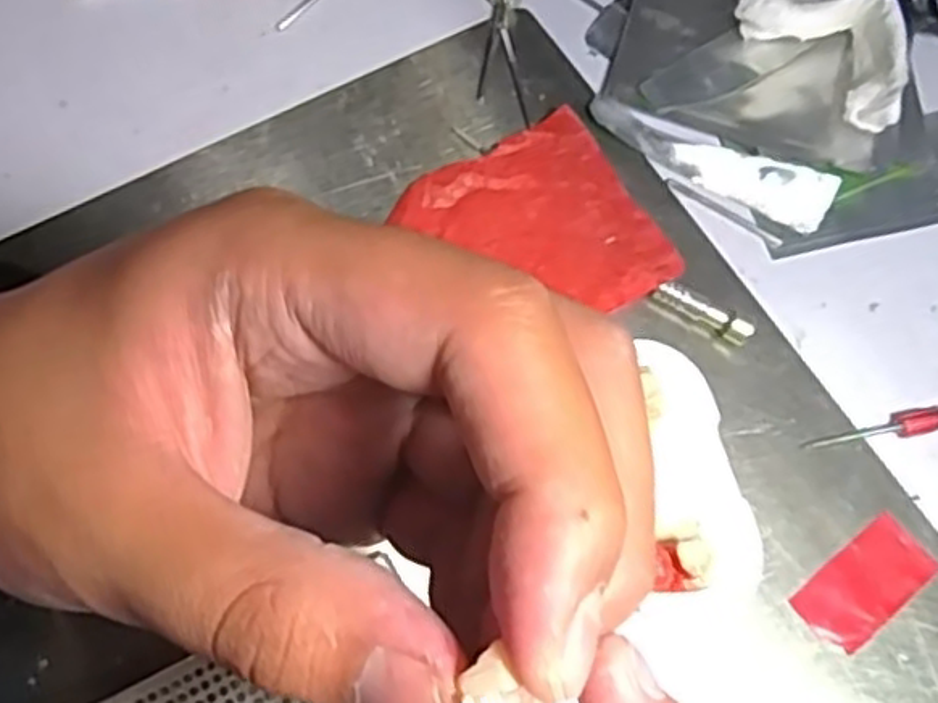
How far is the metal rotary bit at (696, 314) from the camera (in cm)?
30.6
